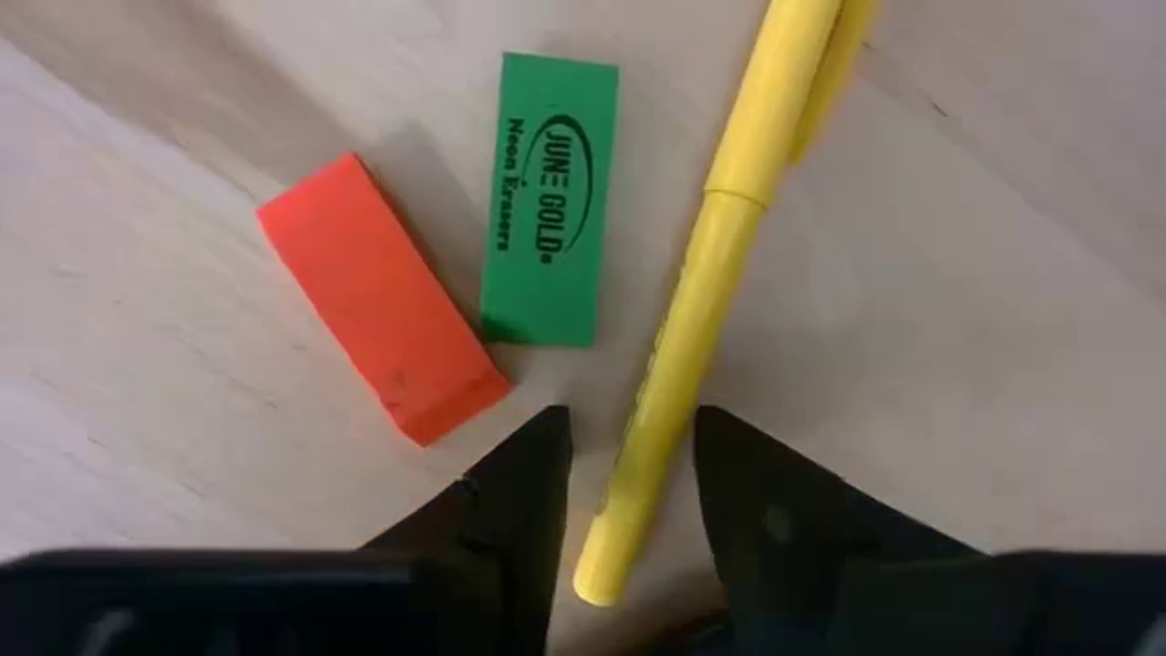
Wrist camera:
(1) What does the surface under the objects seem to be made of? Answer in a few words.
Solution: Pale wood or wood-look material
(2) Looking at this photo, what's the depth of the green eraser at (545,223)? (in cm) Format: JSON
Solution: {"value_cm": 9.6}
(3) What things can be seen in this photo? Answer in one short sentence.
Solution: Two erasers, one green and one orange-red, and a yellow pen lie on a pale surface in front of a black gripper.
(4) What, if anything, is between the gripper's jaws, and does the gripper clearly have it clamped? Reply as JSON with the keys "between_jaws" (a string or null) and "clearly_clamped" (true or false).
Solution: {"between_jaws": "yellow pen", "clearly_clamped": false}
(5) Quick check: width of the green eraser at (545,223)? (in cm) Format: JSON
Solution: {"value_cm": 1.8}
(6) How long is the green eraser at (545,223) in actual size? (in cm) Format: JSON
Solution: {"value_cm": 4.6}
